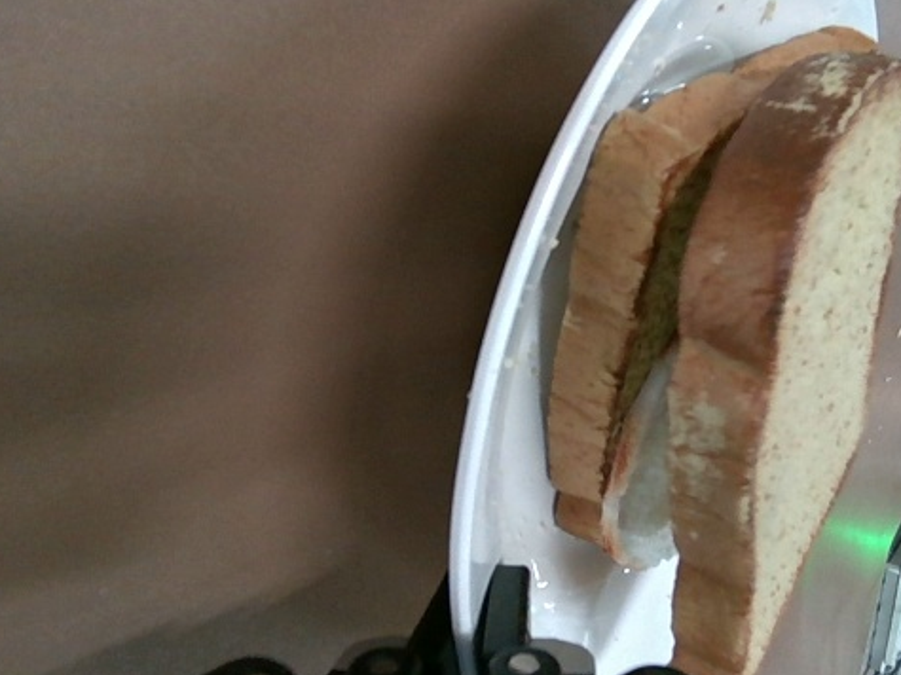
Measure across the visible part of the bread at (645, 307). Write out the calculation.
True size ≈ 12.1 cm
Endpoints: (556, 517), (752, 56)
Size in the image = √((752 − 556)² + (517 − 56)²) = 501 px
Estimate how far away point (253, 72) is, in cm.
11.9
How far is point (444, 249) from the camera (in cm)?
15.9
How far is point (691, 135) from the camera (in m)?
0.141
